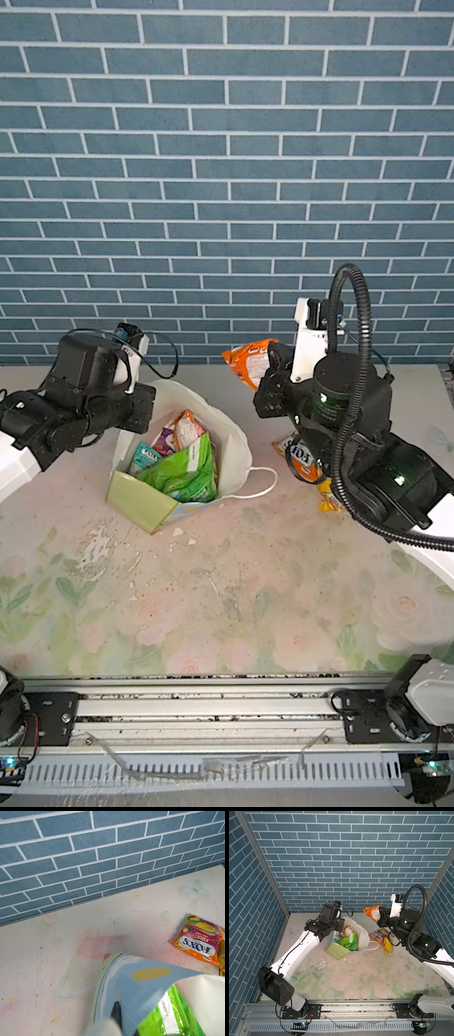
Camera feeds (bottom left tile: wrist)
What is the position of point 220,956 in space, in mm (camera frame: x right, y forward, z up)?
(305, 329, -88)

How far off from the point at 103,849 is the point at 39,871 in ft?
0.644

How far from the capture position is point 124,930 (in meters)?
0.447

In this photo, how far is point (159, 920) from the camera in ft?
1.509

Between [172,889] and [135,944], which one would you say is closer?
[135,944]

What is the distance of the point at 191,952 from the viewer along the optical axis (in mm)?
366

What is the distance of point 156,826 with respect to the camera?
1.281 ft

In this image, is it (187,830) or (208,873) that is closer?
(187,830)

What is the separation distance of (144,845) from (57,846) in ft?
0.871

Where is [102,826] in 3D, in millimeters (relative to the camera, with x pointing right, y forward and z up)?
(-23, 352, 234)

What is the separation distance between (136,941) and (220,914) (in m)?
0.350

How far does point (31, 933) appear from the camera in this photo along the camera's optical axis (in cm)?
45.9

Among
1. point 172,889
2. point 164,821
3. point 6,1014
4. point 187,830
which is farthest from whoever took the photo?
point 172,889

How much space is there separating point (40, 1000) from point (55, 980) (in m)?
0.058

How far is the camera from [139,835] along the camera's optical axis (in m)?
0.397

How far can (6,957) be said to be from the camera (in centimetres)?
42.0

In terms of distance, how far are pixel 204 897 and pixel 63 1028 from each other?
0.649 meters

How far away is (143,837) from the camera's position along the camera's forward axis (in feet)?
1.330

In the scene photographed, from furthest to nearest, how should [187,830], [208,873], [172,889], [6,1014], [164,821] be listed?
[208,873] → [172,889] → [187,830] → [164,821] → [6,1014]

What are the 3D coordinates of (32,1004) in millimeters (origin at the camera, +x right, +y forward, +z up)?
(-221, 350, -209)

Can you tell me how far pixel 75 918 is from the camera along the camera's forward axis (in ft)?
1.573

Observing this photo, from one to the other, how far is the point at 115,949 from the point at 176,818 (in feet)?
1.369

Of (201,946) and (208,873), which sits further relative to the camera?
(208,873)
